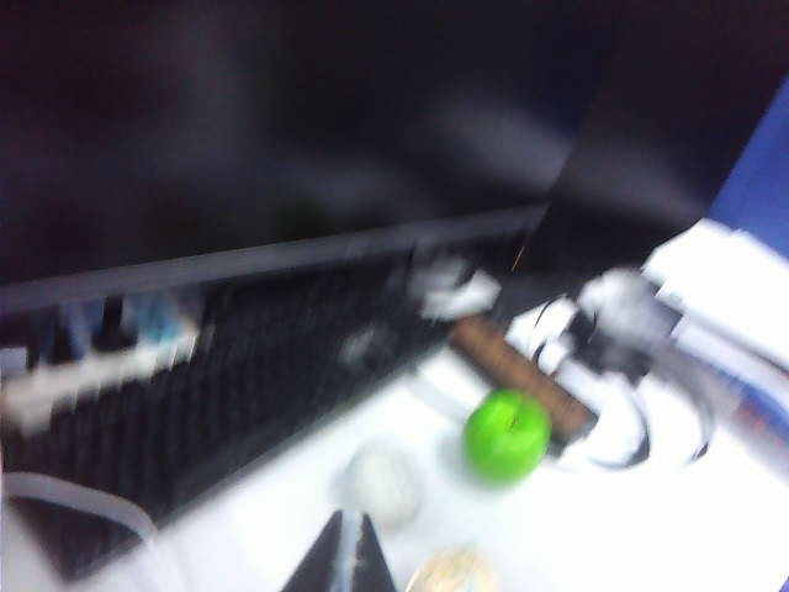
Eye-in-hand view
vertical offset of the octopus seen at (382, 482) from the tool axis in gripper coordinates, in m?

0.29 meters down

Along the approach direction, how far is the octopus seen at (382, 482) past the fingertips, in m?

0.27 meters

